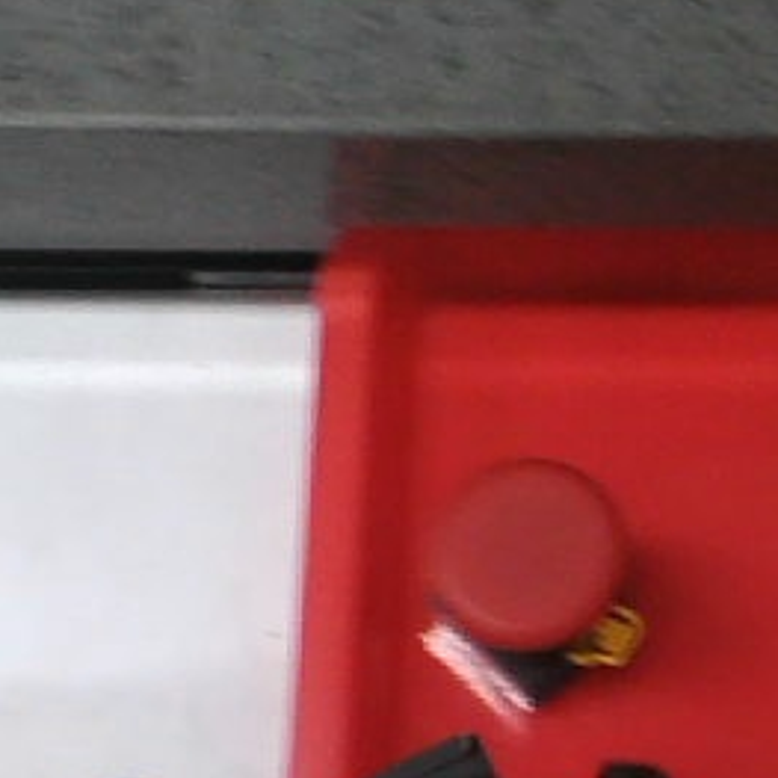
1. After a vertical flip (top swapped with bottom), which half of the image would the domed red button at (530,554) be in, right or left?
Right.
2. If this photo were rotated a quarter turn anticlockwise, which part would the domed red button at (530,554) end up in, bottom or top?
Top.
